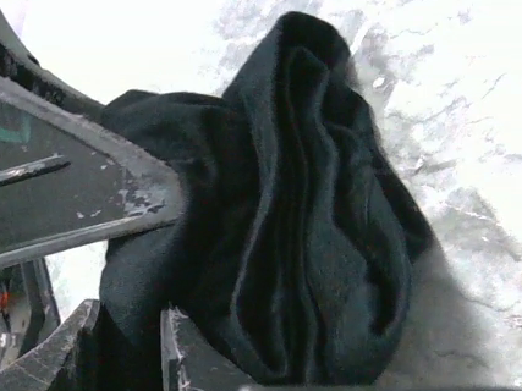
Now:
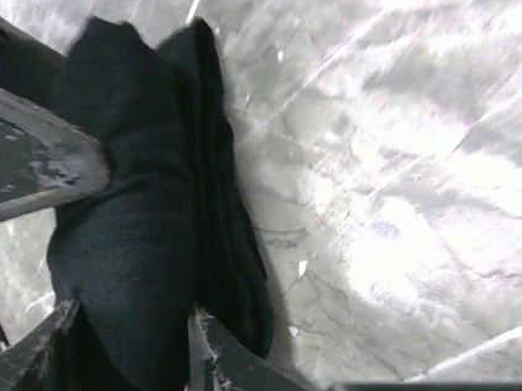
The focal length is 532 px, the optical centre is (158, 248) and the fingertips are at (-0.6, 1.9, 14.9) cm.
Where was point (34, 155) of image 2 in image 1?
[124, 184]
